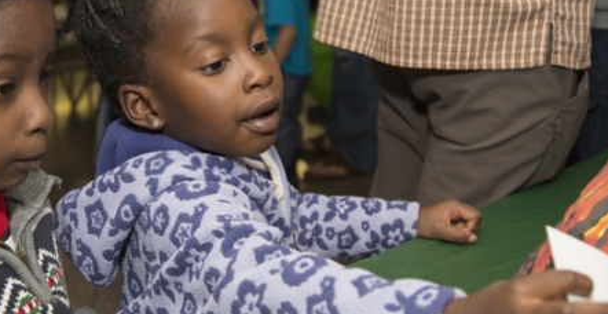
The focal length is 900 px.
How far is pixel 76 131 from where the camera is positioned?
15.8 feet

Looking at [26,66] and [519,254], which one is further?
[519,254]

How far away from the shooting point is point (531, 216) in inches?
64.9

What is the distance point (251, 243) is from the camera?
1049 millimetres

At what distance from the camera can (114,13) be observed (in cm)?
130

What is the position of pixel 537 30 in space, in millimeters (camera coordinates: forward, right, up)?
(1639, 417, 226)

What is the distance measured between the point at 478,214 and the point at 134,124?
61 cm

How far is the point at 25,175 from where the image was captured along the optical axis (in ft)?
3.68

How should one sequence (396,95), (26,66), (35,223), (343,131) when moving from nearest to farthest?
(26,66) → (35,223) → (396,95) → (343,131)

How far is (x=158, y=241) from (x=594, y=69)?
122 centimetres

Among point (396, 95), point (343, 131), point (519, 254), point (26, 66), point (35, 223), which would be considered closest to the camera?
point (26, 66)

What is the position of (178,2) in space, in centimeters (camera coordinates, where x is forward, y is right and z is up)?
(127, -18, 22)

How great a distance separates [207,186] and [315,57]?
3.73 meters

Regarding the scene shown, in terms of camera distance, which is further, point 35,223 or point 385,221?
point 385,221

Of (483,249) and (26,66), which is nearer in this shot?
(26,66)

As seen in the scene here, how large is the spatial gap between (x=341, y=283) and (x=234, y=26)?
48cm

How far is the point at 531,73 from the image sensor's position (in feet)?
5.43

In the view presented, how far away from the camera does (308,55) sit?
4041 mm

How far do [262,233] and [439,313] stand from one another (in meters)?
0.28

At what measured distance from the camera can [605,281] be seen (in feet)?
2.83

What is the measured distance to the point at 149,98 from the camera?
4.33 feet

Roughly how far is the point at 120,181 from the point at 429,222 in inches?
22.9

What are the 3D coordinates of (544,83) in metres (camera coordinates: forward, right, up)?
(1.66, 0.43, 0.13)
